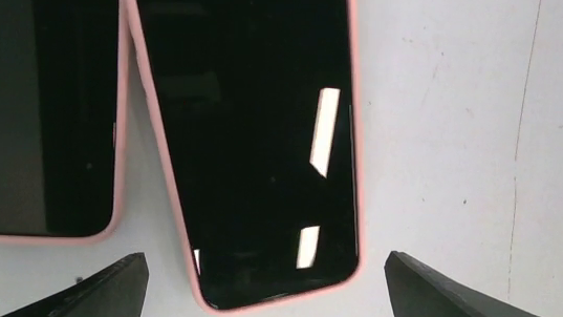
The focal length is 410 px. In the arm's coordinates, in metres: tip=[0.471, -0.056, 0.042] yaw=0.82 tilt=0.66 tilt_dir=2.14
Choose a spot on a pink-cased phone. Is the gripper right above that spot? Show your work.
Pink-cased phone: at (158, 14)
Spot straight below the gripper: (258, 242)
Offset right in the image ≈ -0.033 m
Offset up in the image ≈ 0.084 m
Image right, in the arm's axes = (cos(yaw), sin(yaw)) = (cos(0.82), sin(0.82)) = (0.682, 0.731)
Image up, in the arm's axes = (-sin(yaw), cos(yaw)) = (-0.731, 0.682)
Move = offset right · image right + offset up · image up = -0.033 · (0.682, 0.731) + 0.084 · (-0.731, 0.682) = (-0.084, 0.033) m
New position = tip + move = (0.471, -0.056) + (-0.084, 0.033) = (0.387, -0.023) m
Length of the move = √((-0.084)² + 0.033²) = 0.090 m
Lined up (within 0.02 m)? 0.090 ≥ 0.02, so no
